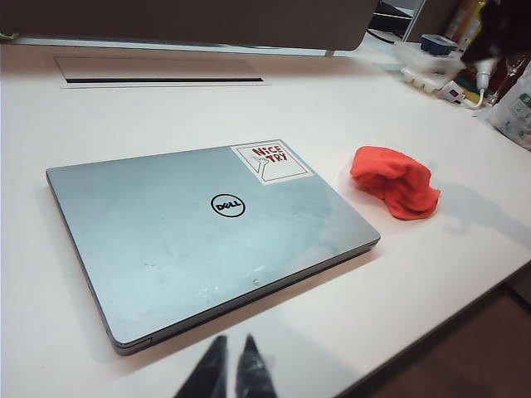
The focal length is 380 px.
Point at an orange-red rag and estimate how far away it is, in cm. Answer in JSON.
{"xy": [396, 179], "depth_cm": 55.3}
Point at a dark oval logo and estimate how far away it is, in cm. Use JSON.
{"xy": [228, 205], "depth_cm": 44.2}
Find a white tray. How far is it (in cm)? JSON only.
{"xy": [427, 70], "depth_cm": 102.2}
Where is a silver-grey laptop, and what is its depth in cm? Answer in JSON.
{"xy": [208, 249], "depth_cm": 38.3}
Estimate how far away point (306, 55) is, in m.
1.017
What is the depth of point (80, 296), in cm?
33.0
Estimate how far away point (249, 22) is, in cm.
84.6
